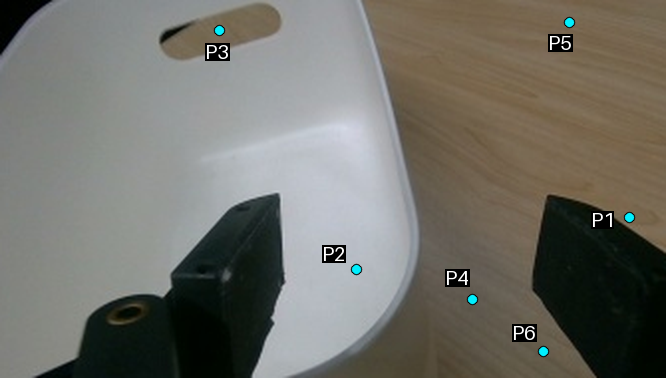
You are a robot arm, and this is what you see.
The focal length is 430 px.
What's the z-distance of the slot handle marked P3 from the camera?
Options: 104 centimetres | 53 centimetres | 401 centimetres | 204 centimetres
53 centimetres
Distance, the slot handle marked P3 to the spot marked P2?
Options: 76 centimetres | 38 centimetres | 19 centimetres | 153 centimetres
38 centimetres
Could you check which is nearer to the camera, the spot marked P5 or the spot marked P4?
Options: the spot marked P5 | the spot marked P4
the spot marked P4
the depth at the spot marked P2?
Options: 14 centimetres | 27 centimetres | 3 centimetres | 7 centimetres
27 centimetres
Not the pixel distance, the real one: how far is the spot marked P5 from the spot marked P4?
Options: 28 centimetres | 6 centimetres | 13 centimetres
28 centimetres
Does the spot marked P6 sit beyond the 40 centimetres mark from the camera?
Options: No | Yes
No
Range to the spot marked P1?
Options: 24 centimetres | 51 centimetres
24 centimetres
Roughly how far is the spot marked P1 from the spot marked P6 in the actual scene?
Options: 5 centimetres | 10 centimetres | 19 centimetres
10 centimetres
